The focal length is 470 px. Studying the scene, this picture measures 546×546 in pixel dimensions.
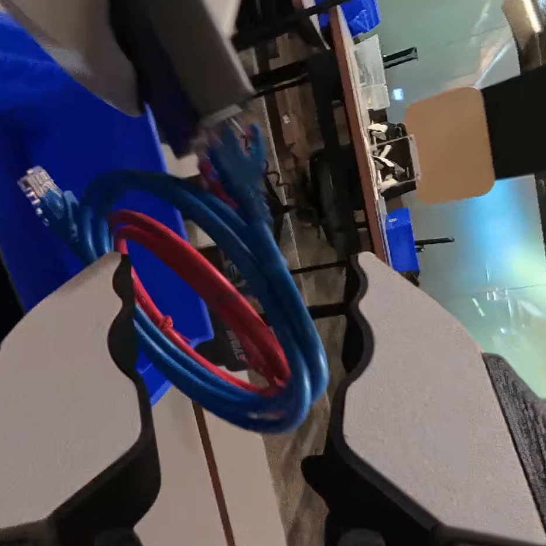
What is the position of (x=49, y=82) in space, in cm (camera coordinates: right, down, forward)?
(-14.8, -12.5, 30.3)

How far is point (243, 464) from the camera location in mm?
626

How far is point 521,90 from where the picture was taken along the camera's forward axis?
4.670 ft

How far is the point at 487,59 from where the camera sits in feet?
11.489

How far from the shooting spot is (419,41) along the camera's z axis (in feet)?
11.784

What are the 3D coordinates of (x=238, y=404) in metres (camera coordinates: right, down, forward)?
(-0.015, 0.052, 0.186)

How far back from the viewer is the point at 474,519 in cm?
6.4

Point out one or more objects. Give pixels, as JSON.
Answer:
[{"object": "cable coil", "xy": [304, 362]}]

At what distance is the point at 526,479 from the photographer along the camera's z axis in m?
0.070

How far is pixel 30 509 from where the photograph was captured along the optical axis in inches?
2.39

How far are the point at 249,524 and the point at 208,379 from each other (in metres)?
0.507

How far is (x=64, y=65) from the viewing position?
0.130m
